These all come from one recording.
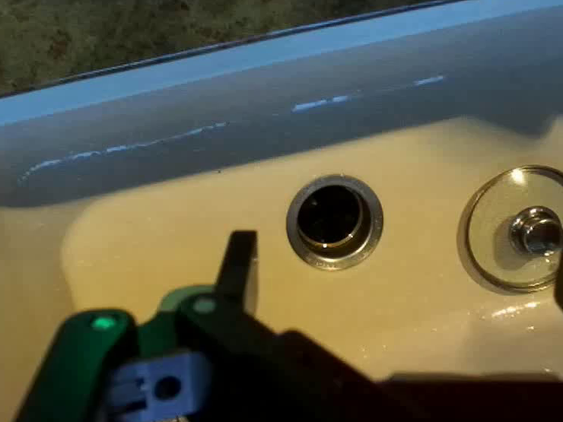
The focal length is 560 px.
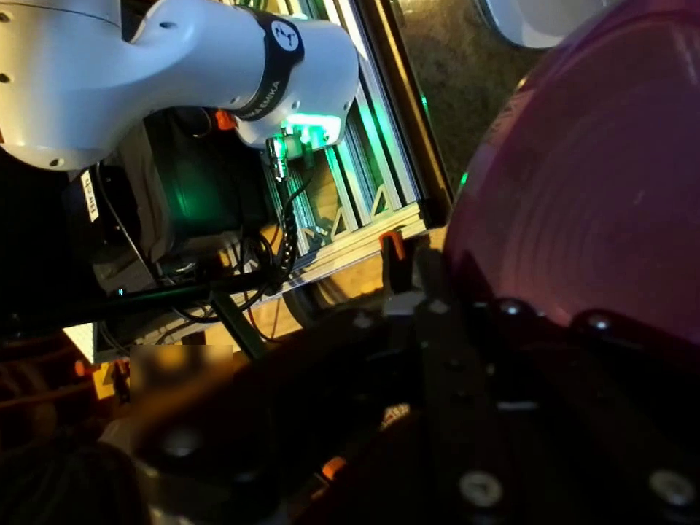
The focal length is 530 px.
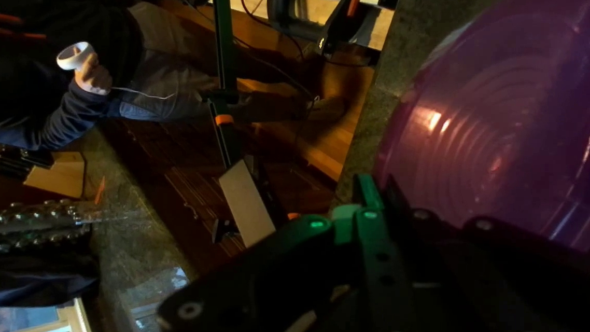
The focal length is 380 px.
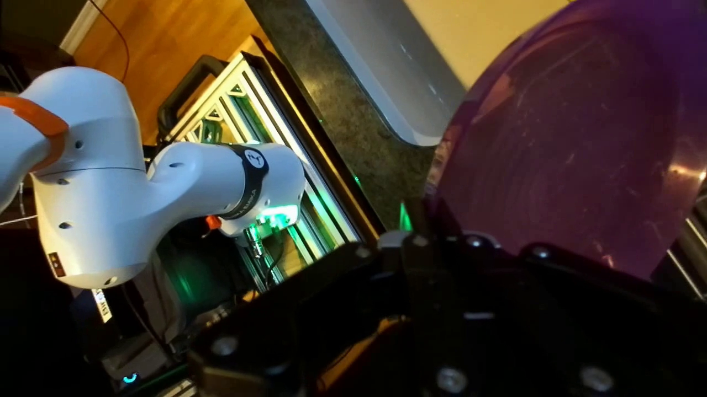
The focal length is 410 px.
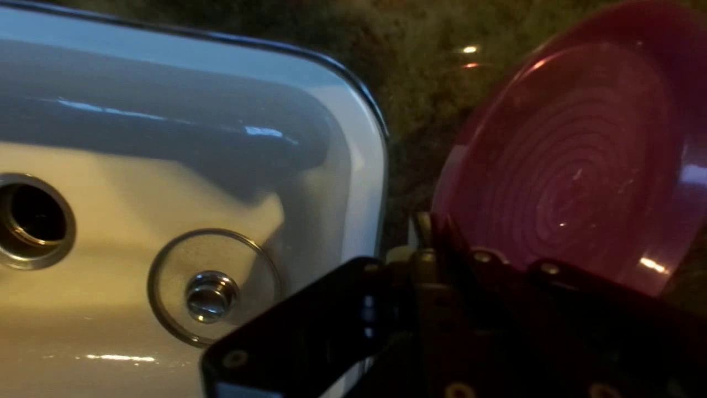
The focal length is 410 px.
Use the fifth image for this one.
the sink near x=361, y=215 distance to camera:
0.30 m
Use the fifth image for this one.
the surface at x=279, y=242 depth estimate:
0.49 m
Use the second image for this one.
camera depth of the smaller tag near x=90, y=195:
0.77 m
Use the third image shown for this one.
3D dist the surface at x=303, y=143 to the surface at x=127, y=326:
1.04 m
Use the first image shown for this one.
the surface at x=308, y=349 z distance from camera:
0.09 m
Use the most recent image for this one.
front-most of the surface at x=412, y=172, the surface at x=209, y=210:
the surface at x=412, y=172
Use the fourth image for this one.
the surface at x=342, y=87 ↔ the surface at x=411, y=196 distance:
0.21 m
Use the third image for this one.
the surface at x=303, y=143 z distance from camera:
1.85 m
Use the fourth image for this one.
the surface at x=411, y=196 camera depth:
0.59 m
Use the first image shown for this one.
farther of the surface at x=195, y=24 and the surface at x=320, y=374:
the surface at x=195, y=24
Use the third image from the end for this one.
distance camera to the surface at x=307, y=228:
0.12 m
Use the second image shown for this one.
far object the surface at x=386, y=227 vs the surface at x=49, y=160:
the surface at x=386, y=227
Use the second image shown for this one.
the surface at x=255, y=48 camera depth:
0.57 m
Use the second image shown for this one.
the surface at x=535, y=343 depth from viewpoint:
0.12 m
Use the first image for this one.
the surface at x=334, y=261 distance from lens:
0.65 m
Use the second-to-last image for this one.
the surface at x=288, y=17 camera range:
0.69 m
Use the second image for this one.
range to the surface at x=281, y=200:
0.77 m
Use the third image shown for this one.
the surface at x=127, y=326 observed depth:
1.30 m
